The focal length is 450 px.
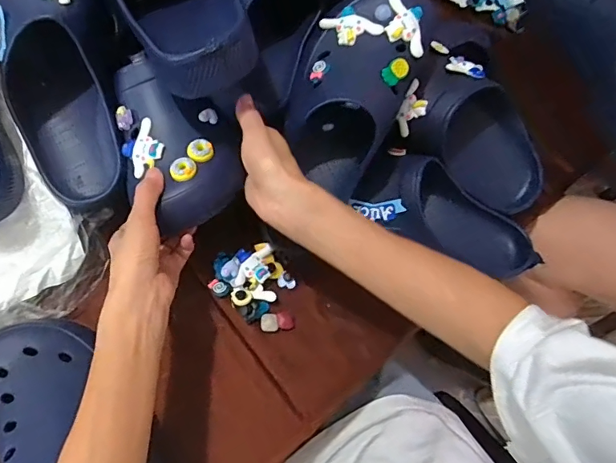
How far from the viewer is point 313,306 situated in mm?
501

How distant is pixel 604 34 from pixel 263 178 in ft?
1.41

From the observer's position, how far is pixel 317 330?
489 mm

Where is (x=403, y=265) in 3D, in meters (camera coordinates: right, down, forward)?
(0.074, 0.026, 0.371)

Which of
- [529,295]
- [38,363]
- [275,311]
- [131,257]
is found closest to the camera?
[131,257]

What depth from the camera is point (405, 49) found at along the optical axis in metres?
0.44

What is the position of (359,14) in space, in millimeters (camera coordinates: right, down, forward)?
(51, -218, 446)

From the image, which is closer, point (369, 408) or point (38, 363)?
point (38, 363)

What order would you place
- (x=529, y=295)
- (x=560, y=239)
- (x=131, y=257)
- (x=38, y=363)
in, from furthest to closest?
1. (x=529, y=295)
2. (x=560, y=239)
3. (x=38, y=363)
4. (x=131, y=257)

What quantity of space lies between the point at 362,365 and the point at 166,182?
272 mm

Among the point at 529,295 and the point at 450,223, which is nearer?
the point at 450,223

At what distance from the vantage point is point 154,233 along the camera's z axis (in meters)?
0.37

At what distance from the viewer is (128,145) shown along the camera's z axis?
416 mm

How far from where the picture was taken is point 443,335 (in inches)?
15.61

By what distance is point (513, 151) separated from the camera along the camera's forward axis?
556 mm

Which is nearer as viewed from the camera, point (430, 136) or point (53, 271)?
point (53, 271)

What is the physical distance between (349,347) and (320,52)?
0.31 metres

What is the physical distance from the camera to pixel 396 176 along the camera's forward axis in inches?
19.37

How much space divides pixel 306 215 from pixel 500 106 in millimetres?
306

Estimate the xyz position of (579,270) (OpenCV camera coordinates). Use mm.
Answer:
(354, 49, 638)

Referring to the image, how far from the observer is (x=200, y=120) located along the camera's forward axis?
1.419 feet

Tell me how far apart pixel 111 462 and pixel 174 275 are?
0.556 feet

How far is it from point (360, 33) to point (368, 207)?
179mm
